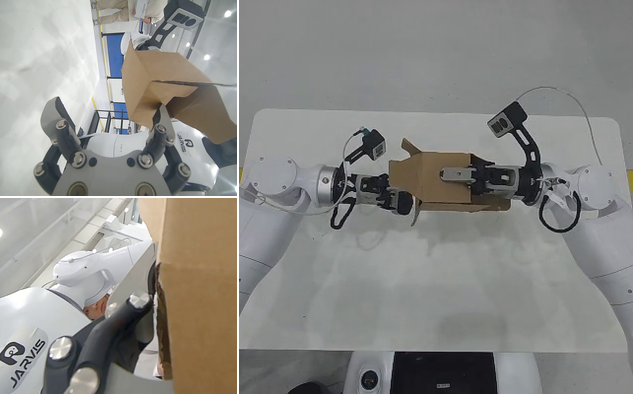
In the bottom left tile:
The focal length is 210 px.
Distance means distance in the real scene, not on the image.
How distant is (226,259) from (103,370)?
52 millimetres

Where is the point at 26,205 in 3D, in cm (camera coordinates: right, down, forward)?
(-203.6, -194.2, 464.5)

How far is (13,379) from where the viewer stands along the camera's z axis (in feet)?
1.213

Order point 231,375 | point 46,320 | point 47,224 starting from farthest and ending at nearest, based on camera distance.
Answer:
point 47,224 → point 46,320 → point 231,375

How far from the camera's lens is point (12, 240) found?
16.069 feet

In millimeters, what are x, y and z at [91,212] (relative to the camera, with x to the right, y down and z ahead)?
(-883, -2471, 6089)

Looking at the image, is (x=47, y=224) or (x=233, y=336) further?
(x=47, y=224)

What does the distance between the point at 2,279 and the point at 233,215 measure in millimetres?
5515

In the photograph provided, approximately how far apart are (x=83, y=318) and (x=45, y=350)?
10.3 centimetres

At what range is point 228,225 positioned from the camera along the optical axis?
0.258ft

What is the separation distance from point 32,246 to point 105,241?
5.881 ft

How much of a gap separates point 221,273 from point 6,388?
0.381 m

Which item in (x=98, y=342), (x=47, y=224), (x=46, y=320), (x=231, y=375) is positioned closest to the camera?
(x=231, y=375)

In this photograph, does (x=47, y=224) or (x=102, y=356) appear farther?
(x=47, y=224)

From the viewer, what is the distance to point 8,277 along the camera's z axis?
506.1 cm

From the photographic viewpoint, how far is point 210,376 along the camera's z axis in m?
0.054

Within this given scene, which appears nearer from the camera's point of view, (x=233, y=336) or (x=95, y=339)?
(x=233, y=336)

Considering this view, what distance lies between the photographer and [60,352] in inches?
3.17

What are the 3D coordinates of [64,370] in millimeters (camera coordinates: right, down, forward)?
(-16, 22, 76)

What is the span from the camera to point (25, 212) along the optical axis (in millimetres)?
4715

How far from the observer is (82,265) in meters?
0.558

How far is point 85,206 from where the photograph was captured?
19.188 ft

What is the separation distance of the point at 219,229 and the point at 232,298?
36 mm
